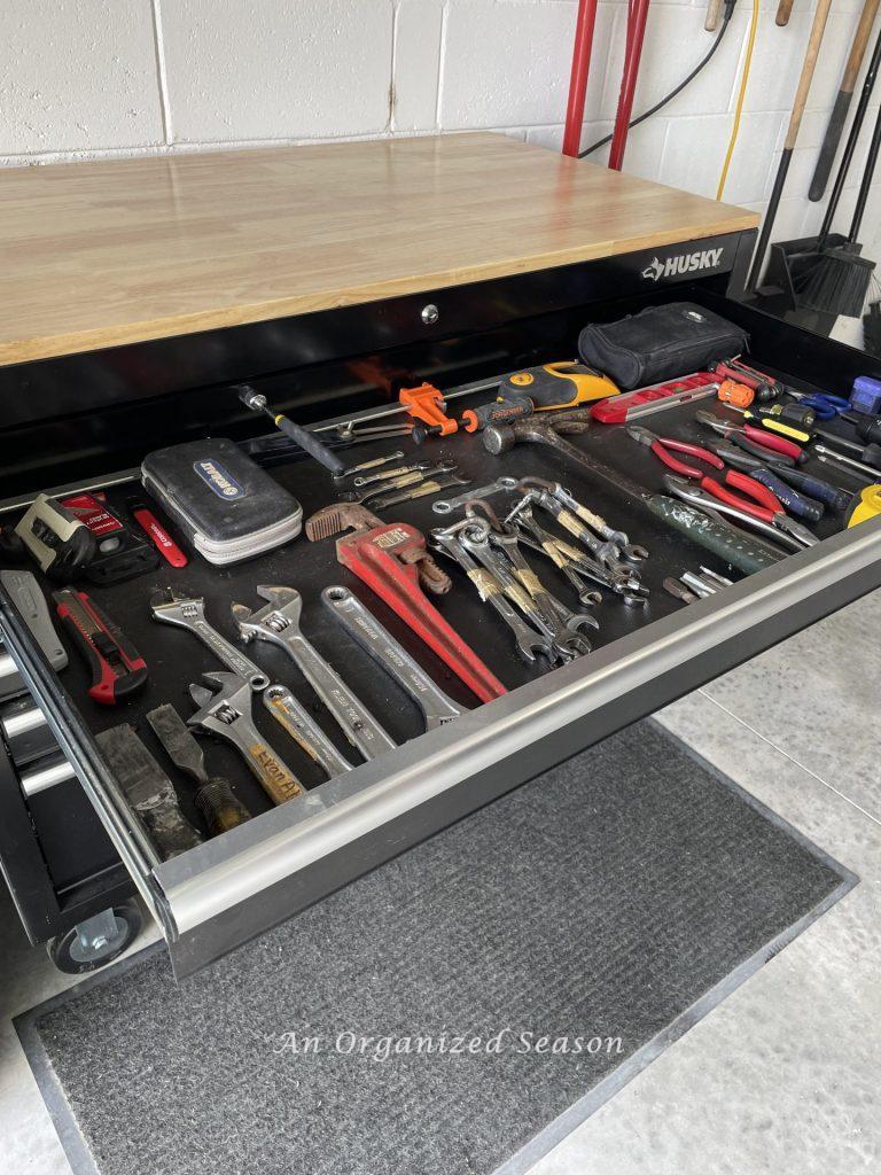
The physical width of the yellow handled tool @ (x=556, y=386) comes out to 0.06 meters.
Of the yellow handled tool @ (x=556, y=386) and the adjustable wrench @ (x=311, y=667), the one with the larger depth is the yellow handled tool.
